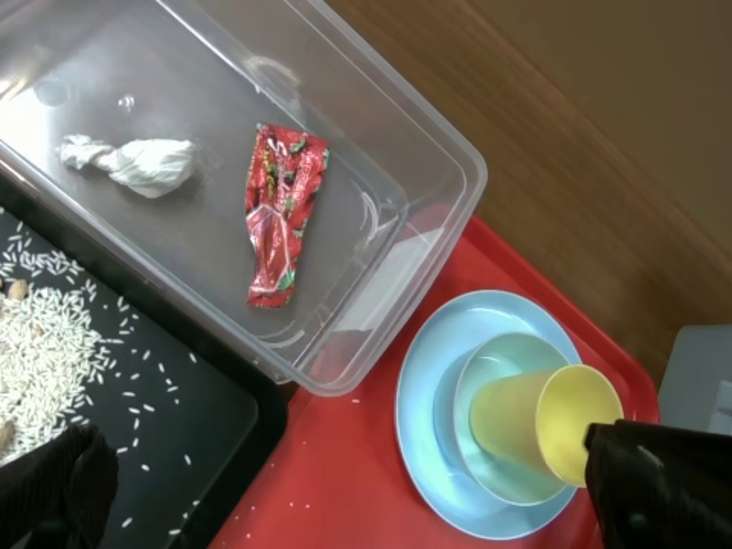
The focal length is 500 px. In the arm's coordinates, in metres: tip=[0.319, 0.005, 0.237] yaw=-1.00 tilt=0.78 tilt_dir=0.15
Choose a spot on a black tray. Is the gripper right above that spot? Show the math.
Black tray: at (223, 426)
Where the gripper would land: (205, 412)
Offset right in the picture ≈ 0.012 m
Offset up in the picture ≈ -0.009 m
Picture right, in the arm's axes = (cos(yaw), sin(yaw)) = (cos(-1.00), sin(-1.00)) = (0.540, -0.841)
Picture up, in the arm's axes = (-sin(yaw), cos(yaw)) = (0.841, 0.540)
Move = offset right × picture right + offset up × picture up = 0.012 × (0.540, -0.841) + (-0.009) × (0.841, 0.540) = (-0.001, -0.015) m
New position = tip + move = (0.319, 0.005) + (-0.001, -0.015) = (0.318, -0.010) m
Distance to move = √((-0.001)² + (-0.015)²) = 0.015 m
Lined up (within 0.02 m)? 0.015 < 0.02, so yes
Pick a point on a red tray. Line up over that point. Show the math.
Red tray: at (331, 497)
Where the gripper would land: (205, 412)
Offset right in the picture ≈ 0.088 m
Offset up in the picture ≈ -0.056 m
Picture right, in the arm's axes = (cos(yaw), sin(yaw)) = (cos(-1.00), sin(-1.00)) = (0.540, -0.841)
Picture up, in the arm's axes = (-sin(yaw), cos(yaw)) = (0.841, 0.540)
Move = offset right × picture right + offset up × picture up = 0.088 × (0.540, -0.841) + (-0.056) × (0.841, 0.540) = (0.000, -0.104) m
New position = tip + move = (0.319, 0.005) + (0.000, -0.104) = (0.319, -0.099) m
Distance to move = √(0.000² + (-0.104)²) = 0.104 m
Lined up before the move (within 0.02 m)? 0.104 ≥ 0.02, so no
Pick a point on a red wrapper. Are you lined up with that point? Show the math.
Red wrapper: at (287, 166)
Where the gripper would land: (205, 412)
Offset right in the picture ≈ 0.043 m
Offset up in the picture ≈ 0.173 m
Picture right, in the arm's axes = (cos(yaw), sin(yaw)) = (cos(-1.00), sin(-1.00)) = (0.540, -0.841)
Picture up, in the arm's axes = (-sin(yaw), cos(yaw)) = (0.841, 0.540)
Move = offset right × picture right + offset up × picture up = 0.043 × (0.540, -0.841) + 0.173 × (0.841, 0.540) = (0.169, 0.057) m
New position = tip + move = (0.319, 0.005) + (0.169, 0.057) = (0.488, 0.062) m
Distance to move = √(0.169² + 0.057²) = 0.178 m
Lined up (within 0.02 m)? 0.178 ≥ 0.02, so no
